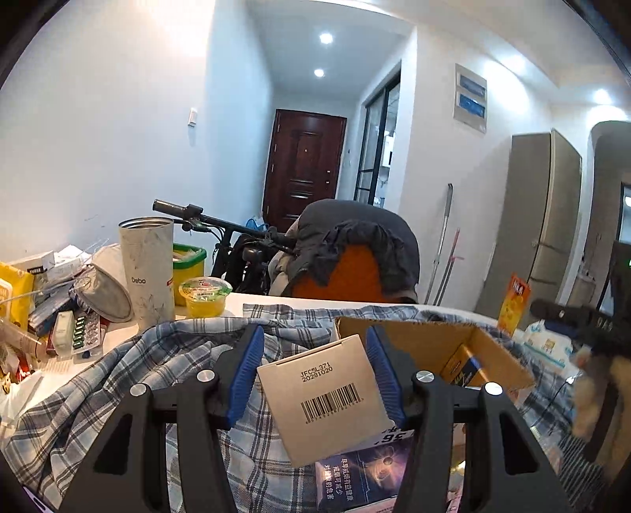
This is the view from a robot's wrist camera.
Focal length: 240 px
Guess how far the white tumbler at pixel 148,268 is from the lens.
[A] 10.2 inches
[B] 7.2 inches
[A] 10.2 inches
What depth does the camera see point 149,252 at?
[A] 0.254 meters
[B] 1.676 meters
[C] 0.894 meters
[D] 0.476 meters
[A] 0.254 meters
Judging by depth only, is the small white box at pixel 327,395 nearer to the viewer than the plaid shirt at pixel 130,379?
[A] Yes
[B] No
[A] Yes
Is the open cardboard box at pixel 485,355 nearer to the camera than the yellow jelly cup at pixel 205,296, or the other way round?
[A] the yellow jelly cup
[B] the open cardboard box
[B] the open cardboard box
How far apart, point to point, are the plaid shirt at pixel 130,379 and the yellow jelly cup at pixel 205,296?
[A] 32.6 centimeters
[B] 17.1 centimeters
[B] 17.1 centimeters
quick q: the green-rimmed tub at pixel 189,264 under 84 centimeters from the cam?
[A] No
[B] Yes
[B] Yes
